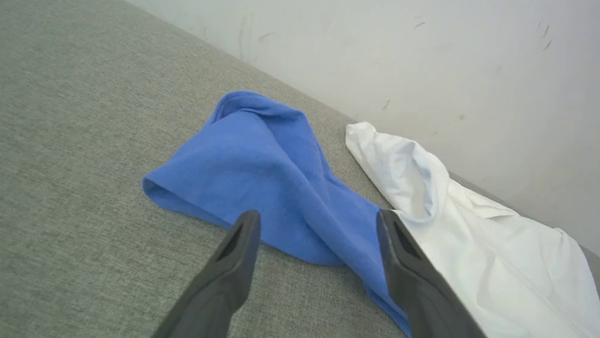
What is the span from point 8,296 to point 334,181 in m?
0.180

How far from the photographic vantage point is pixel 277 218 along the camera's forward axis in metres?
0.169

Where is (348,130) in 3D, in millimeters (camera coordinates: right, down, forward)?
(52, -42, 326)

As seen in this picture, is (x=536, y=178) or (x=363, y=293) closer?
(x=363, y=293)

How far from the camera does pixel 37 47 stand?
23.4cm

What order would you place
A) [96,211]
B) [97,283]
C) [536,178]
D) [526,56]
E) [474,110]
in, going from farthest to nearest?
1. [536,178]
2. [474,110]
3. [526,56]
4. [96,211]
5. [97,283]

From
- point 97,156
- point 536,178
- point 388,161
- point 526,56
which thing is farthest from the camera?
point 536,178

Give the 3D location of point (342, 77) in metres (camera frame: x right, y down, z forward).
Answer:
(0.071, -0.152, 0.501)

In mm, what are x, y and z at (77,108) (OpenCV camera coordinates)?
(-143, -39, 204)

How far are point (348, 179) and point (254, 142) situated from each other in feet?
0.401

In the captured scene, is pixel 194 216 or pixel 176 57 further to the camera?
pixel 176 57

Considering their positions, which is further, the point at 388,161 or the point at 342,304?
the point at 388,161

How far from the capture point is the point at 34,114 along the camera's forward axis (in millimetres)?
188

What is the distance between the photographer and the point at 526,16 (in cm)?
38.7

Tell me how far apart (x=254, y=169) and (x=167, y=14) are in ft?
1.487

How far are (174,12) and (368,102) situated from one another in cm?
34.3

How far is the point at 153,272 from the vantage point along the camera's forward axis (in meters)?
0.152

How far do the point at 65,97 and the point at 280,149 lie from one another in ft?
0.492

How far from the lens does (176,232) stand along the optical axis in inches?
6.70

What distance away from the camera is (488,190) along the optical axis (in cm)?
57.7

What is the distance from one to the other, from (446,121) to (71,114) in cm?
50.8

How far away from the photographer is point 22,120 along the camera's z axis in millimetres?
183

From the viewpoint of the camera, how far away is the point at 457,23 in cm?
41.4
